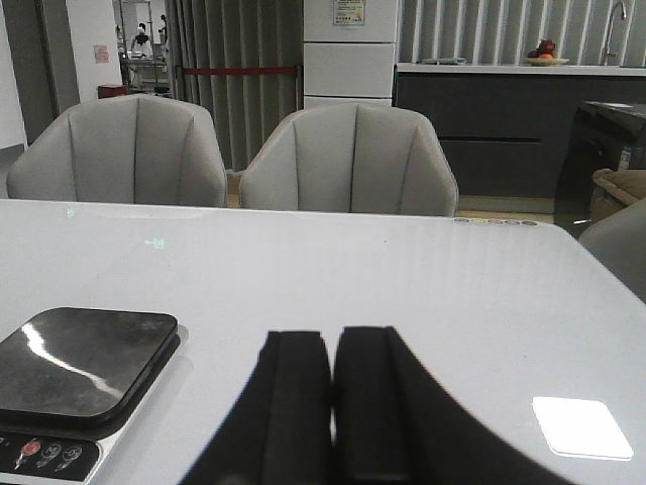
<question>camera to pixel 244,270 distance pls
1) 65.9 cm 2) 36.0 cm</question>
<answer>1</answer>
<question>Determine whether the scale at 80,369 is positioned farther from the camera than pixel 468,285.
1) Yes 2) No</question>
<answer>2</answer>
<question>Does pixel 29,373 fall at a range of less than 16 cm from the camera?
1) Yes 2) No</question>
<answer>2</answer>
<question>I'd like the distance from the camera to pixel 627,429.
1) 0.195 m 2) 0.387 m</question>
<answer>2</answer>
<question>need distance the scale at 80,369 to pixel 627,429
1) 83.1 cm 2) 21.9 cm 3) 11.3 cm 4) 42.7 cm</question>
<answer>4</answer>
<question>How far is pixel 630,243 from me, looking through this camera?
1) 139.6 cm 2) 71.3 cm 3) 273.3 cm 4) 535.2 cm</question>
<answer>2</answer>
